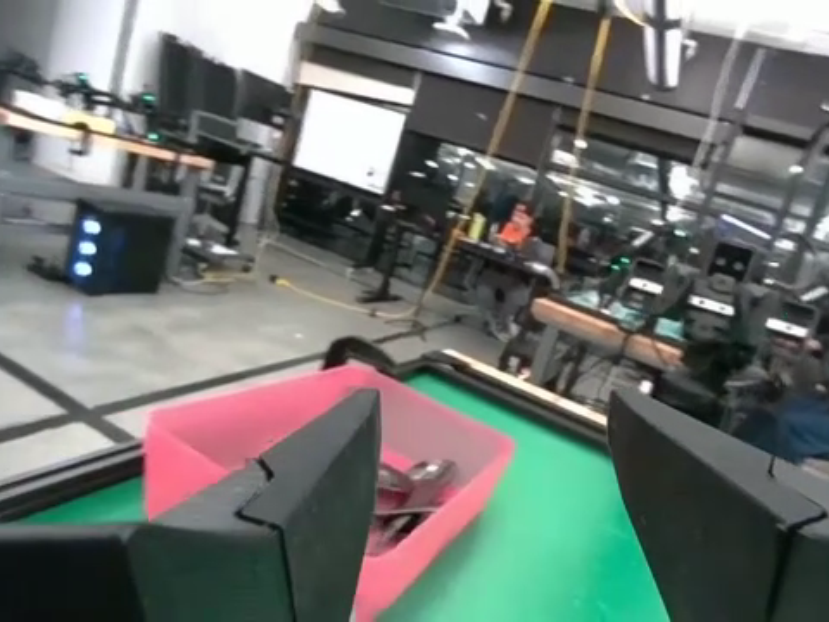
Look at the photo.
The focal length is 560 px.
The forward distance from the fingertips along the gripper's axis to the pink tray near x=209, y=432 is 250 mm.
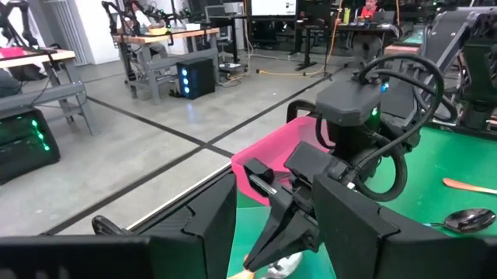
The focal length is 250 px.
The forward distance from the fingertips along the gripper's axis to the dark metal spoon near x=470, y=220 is 207 mm.
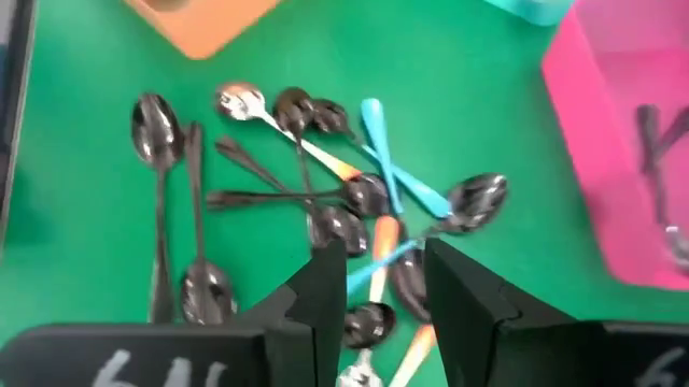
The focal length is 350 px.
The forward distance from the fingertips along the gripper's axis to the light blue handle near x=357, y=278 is 152 mm.
